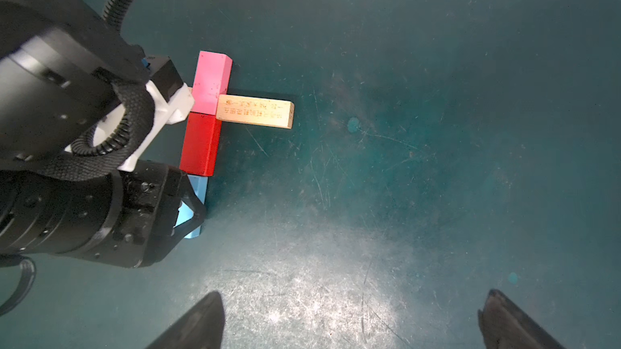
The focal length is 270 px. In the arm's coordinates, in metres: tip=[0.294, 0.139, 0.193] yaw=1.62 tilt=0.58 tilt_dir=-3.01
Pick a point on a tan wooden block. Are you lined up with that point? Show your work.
Tan wooden block: at (256, 111)
Spot straight below the gripper: (356, 232)
Error right in the image ≈ -0.102 m
Error up in the image ≈ 0.115 m
Image right, in the arm's axes = (cos(yaw), sin(yaw)) = (cos(1.62), sin(1.62)) = (-0.049, 0.999)
Image up, in the arm's axes = (-sin(yaw), cos(yaw)) = (-0.999, -0.049)
Move = error right × image right + error up × image up = -0.102 × (-0.049, 0.999) + 0.115 × (-0.999, -0.049) = (-0.110, -0.108) m
Goal = tip + move = (0.294, 0.139) + (-0.110, -0.108) = (0.184, 0.031) m
Distance to move = √((-0.110)² + (-0.108)²) = 0.154 m
Lined up (within 0.02 m)? 0.154 ≥ 0.02, so no
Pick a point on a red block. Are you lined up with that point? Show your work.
Red block: at (201, 144)
Spot straight below the gripper: (356, 232)
Error right in the image ≈ -0.161 m
Error up in the image ≈ 0.084 m
Image right, in the arm's axes = (cos(yaw), sin(yaw)) = (cos(1.62), sin(1.62)) = (-0.049, 0.999)
Image up, in the arm's axes = (-sin(yaw), cos(yaw)) = (-0.999, -0.049)
Move = error right × image right + error up × image up = -0.161 × (-0.049, 0.999) + 0.084 × (-0.999, -0.049) = (-0.076, -0.165) m
Goal = tip + move = (0.294, 0.139) + (-0.076, -0.165) = (0.218, -0.026) m
Distance to move = √((-0.076)² + (-0.165)²) = 0.182 m
Lined up (within 0.02 m)? 0.182 ≥ 0.02, so no
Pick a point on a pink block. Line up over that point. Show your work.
Pink block: at (211, 82)
Spot straight below the gripper: (356, 232)
Error right in the image ≈ -0.151 m
Error up in the image ≈ 0.145 m
Image right, in the arm's axes = (cos(yaw), sin(yaw)) = (cos(1.62), sin(1.62)) = (-0.049, 0.999)
Image up, in the arm's axes = (-sin(yaw), cos(yaw)) = (-0.999, -0.049)
Move = error right × image right + error up × image up = -0.151 × (-0.049, 0.999) + 0.145 × (-0.999, -0.049) = (-0.137, -0.158) m
Goal = tip + move = (0.294, 0.139) + (-0.137, -0.158) = (0.157, -0.019) m
Distance to move = √((-0.137)² + (-0.158)²) = 0.209 m
Lined up before the move (within 0.02 m)? 0.209 ≥ 0.02, so no
